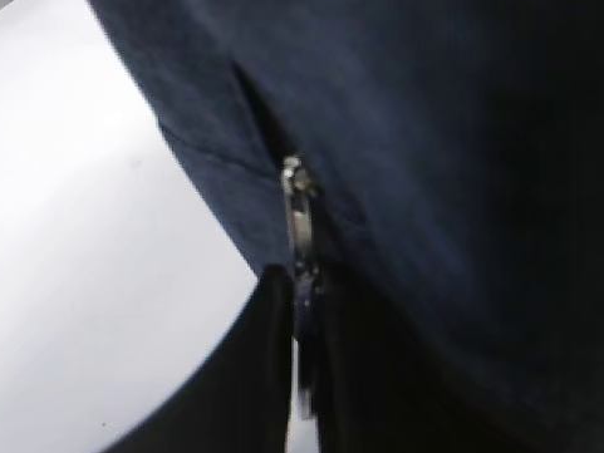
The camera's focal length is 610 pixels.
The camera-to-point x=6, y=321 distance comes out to 25 centimeters.
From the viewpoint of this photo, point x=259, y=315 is 10 centimeters away.
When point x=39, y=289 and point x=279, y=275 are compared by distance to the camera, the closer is point x=279, y=275.
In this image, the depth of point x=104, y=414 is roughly 20 centimeters.
